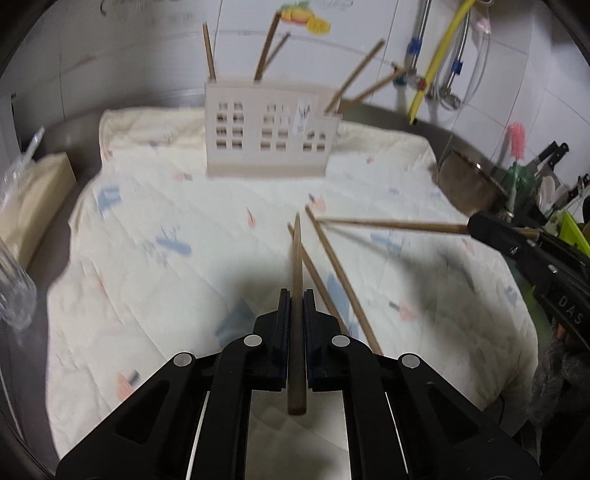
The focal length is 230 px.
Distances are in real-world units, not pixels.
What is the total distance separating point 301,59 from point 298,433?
1.670 ft

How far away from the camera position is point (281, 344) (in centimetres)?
8.3

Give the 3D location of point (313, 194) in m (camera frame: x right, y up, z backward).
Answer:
(0.023, 0.062, -0.319)

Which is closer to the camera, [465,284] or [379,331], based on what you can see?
[379,331]

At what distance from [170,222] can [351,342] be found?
0.789 feet

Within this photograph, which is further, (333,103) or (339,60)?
(339,60)

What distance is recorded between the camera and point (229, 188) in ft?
0.985

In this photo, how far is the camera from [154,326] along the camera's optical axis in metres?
0.155

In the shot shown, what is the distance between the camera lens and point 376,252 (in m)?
0.260

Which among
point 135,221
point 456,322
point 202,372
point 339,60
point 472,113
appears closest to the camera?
point 202,372

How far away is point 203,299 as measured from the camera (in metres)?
0.184

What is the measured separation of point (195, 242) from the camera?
0.227m

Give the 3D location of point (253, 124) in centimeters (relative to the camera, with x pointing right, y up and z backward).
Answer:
(-5.7, 14.8, -26.6)

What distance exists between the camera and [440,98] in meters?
0.395

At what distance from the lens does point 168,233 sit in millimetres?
225

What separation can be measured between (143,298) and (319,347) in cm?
17.4

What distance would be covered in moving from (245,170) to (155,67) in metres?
0.266
